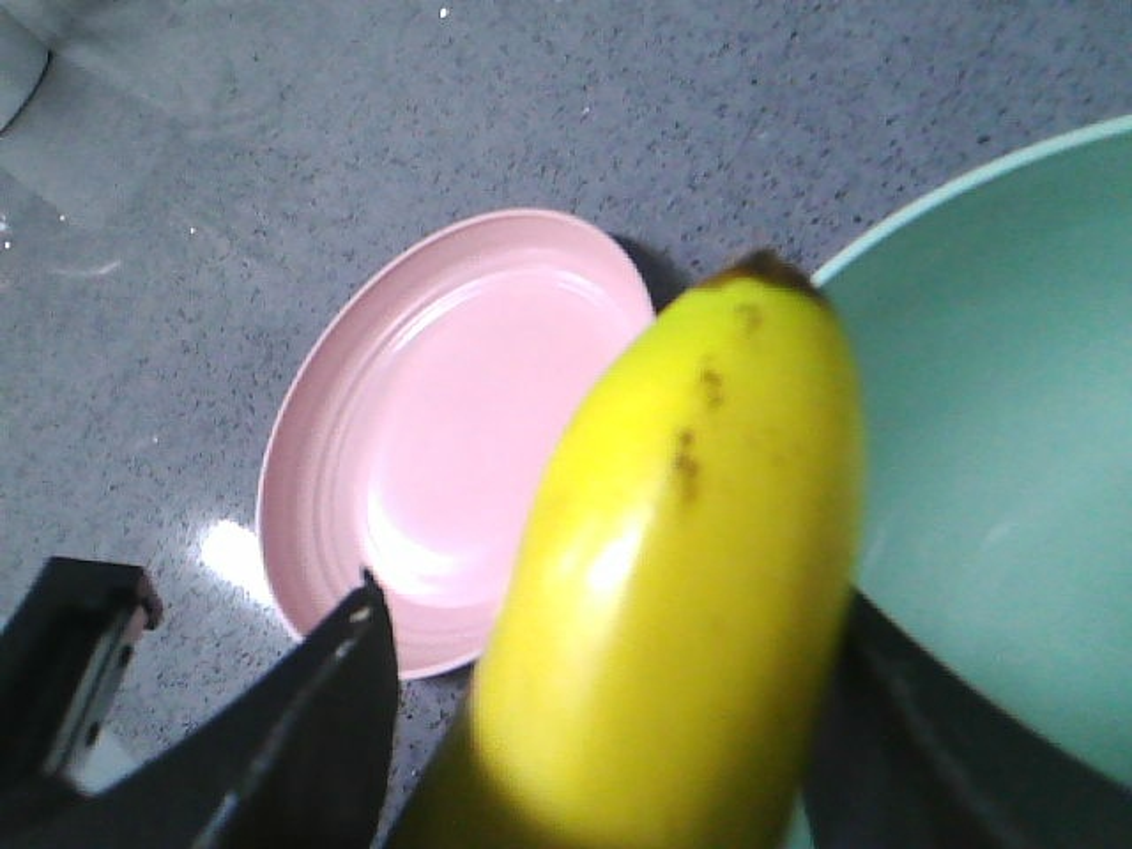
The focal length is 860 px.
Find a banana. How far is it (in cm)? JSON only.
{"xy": [650, 680], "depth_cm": 8.0}
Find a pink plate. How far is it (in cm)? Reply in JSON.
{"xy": [427, 411], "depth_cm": 37.9}
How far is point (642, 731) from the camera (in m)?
0.080
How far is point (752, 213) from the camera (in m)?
0.333
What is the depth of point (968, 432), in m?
0.212
